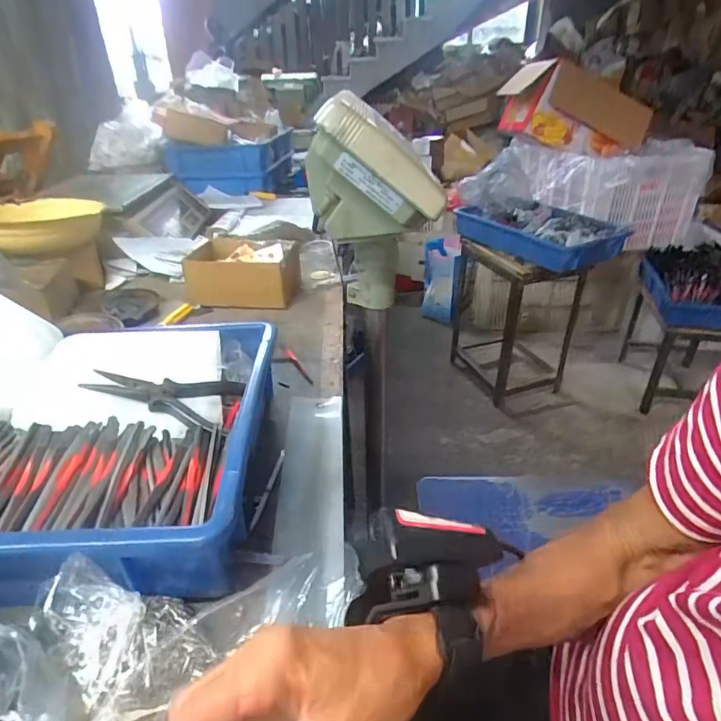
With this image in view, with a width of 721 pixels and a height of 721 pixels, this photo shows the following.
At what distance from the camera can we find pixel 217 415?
1.500ft

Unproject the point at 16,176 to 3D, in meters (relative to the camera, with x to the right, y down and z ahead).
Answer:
(-0.667, -0.357, 0.947)

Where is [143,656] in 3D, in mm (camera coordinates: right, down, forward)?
(-123, 168, 278)

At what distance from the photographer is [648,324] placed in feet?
5.391

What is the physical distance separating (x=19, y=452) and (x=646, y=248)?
1778mm

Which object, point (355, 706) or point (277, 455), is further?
point (277, 455)

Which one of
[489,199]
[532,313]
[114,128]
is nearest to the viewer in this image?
[114,128]

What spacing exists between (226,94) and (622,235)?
1.289 m

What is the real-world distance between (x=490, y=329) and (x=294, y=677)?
5.686 feet

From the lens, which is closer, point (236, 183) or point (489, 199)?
point (236, 183)

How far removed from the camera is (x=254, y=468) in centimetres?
42.4

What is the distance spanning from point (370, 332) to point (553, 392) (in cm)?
64.2

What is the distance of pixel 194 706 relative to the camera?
20.4 centimetres

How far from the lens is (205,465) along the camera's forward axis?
0.361 meters

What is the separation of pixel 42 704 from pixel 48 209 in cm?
78.6

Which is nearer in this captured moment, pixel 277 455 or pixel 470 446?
pixel 277 455

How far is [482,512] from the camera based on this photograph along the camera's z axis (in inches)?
39.95

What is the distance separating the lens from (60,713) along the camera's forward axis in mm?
246

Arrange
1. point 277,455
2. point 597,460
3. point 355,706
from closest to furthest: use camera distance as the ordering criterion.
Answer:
1. point 355,706
2. point 277,455
3. point 597,460

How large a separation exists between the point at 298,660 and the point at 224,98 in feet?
5.816

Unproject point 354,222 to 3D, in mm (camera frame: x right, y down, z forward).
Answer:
(-7, -147, 521)

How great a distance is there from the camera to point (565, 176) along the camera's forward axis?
152.9cm

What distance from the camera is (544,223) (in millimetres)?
1322
